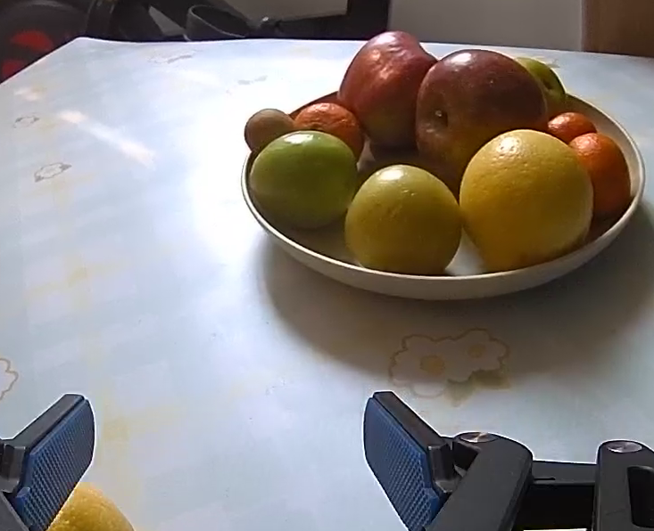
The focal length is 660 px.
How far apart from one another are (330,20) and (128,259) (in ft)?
2.236

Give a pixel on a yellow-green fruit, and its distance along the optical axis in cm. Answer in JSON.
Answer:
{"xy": [402, 219], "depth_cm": 25.7}

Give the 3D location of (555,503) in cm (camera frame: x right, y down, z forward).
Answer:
(3.4, 3.4, 8.9)

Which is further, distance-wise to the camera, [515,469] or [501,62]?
[501,62]

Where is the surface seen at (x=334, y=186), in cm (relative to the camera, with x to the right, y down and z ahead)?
(0.3, -3.5, 29.8)

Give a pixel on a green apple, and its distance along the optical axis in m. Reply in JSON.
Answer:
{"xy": [304, 179], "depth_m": 0.295}

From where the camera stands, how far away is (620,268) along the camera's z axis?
0.274 m

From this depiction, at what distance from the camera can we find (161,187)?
37.8 cm

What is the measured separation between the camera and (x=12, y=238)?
35.4 centimetres

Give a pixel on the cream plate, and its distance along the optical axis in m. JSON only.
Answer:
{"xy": [438, 281], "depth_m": 0.244}

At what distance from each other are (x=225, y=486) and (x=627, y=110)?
336mm

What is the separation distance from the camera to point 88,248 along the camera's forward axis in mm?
336

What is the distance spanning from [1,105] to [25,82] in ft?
0.173

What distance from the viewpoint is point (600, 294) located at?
0.264 meters

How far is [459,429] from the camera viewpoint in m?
0.222

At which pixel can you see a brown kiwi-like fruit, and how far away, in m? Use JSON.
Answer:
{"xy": [268, 127], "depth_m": 0.324}

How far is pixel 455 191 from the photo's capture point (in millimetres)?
303

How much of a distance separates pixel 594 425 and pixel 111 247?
0.811ft

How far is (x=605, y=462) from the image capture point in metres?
0.087

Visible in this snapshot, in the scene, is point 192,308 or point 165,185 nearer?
point 192,308

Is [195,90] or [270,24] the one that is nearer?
[195,90]
